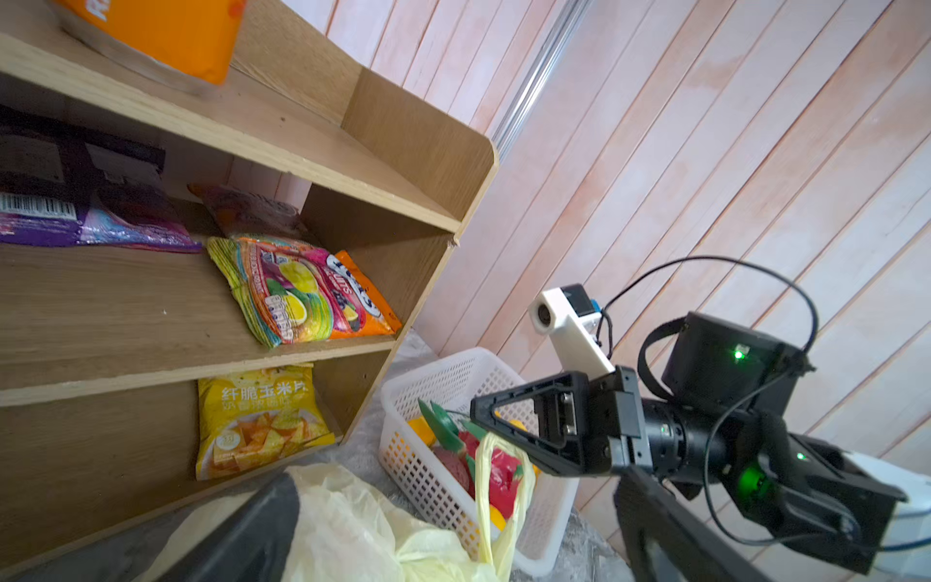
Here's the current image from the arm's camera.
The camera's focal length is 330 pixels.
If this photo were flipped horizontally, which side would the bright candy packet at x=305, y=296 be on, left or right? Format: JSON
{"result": "right"}
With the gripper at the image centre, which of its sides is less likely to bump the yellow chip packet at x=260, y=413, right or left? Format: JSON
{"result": "right"}
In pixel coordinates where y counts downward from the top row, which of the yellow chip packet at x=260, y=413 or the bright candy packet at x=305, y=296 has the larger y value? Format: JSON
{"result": "the yellow chip packet"}
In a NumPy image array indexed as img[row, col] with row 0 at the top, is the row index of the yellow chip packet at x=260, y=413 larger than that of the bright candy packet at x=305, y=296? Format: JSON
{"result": "yes"}
